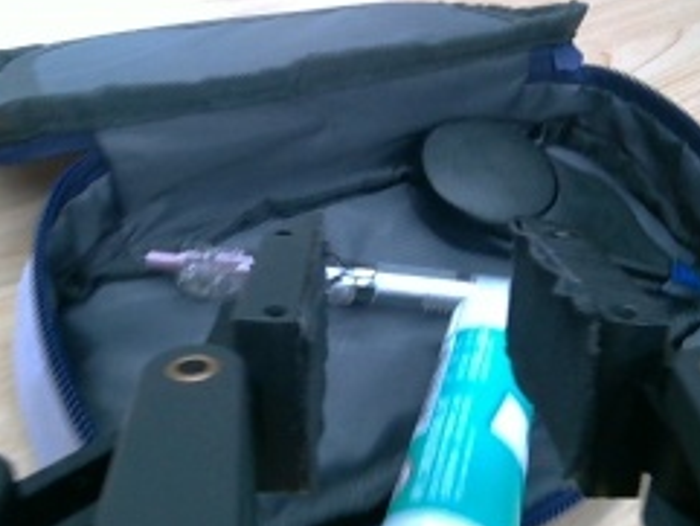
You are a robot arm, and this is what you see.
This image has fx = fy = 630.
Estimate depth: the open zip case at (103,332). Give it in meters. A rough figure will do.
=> Its depth is about 0.16 meters.
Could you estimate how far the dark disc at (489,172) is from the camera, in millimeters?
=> That's 205 millimeters.
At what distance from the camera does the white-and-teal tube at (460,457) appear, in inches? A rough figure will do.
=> About 4 inches.
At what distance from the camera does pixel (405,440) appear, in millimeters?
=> Pixel (405,440) sits about 152 millimeters away.
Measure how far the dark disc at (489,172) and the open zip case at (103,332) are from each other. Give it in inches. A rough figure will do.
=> ~5 inches
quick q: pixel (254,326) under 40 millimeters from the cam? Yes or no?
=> no
